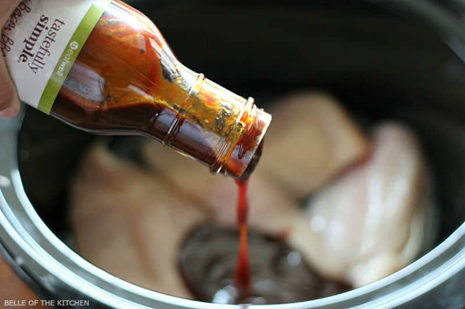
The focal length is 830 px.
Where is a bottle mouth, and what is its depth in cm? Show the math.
Pixel: (243, 143)
Endpoints: (229, 175), (258, 108)
Size in the image = √((258 - 229)² + (175 - 108)²) = 73 px
True size ≈ 3.7 cm
Distance = focal length · true size / size in the image = 830 · 3.7 / 73 = 42.1 cm
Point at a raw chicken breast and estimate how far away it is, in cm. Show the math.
Pixel: (371, 211)
Endpoints: (334, 276), (414, 137)
Size in the image = √((414 - 334)² + (276 - 137)²) = 160 px
True size ≈ 11.0 cm
Distance = focal length · true size / size in the image = 830 · 11.0 / 160 = 57.1 cm
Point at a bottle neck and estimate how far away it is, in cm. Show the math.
Pixel: (220, 123)
Endpoints: (176, 66), (256, 163)
Size in the image = √((256 - 176)² + (163 - 66)²) = 126 px
True size ≈ 6.2 cm
Distance = focal length · true size / size in the image = 830 · 6.2 / 126 = 40.8 cm
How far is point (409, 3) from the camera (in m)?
0.518
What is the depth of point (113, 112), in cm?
41.2
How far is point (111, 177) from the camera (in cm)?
57.8
